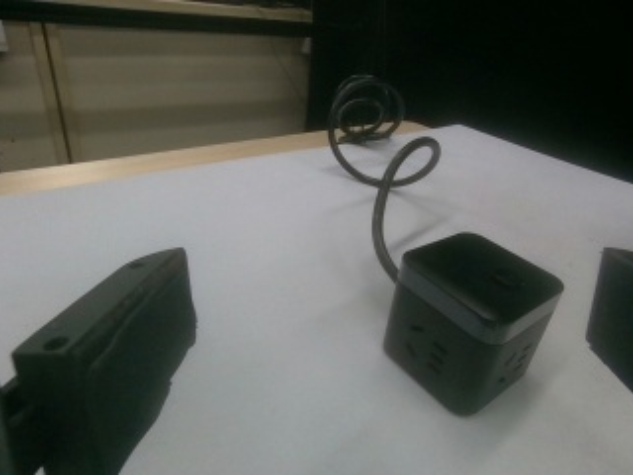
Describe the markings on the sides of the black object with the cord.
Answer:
Its sides have groups of narrow slots like those of power outlets.
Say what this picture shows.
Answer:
A black cube-shaped power strip with a curling cord sits on a white surface between the dark fingers of a gripper.
Work out how far the cube at (x=473, y=317) is from the camera's viewpoint. Reply in plain English.
Answer:
The distance from the camera to the cube at (x=473, y=317) is 6.6 inches.
How far does the spot at pixel (x=550, y=54) lie from the point of view of this shot? Reply in plain English.
Answer:
The spot at pixel (x=550, y=54) has a depth from the camera of 32.5 inches.
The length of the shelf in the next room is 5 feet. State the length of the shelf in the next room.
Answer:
The shelf in the next room is 5 feet long.
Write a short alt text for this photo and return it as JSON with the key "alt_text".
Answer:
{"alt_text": "A black cube-shaped power strip with a coiled cord on a white tabletop, between two dark gripper fingers."}
